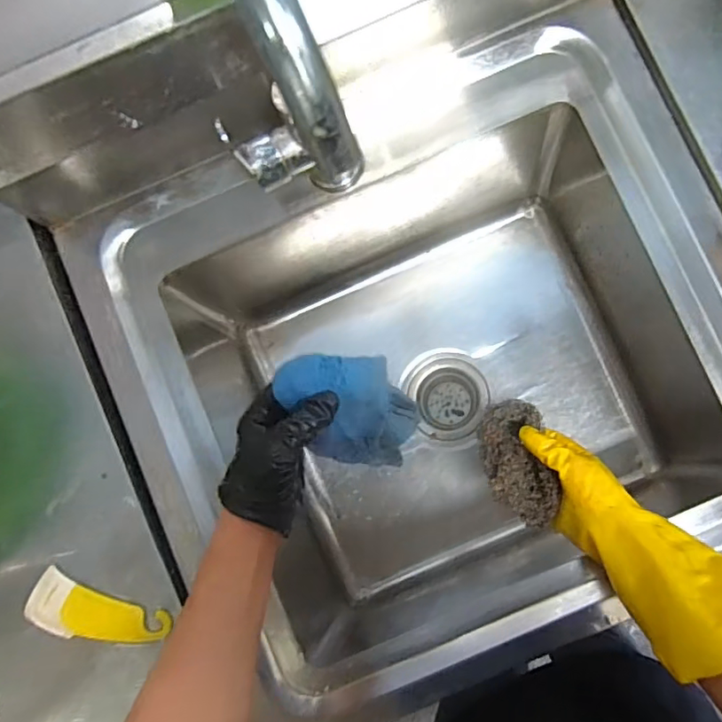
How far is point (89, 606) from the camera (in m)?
0.487
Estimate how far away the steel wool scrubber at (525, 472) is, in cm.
53.2
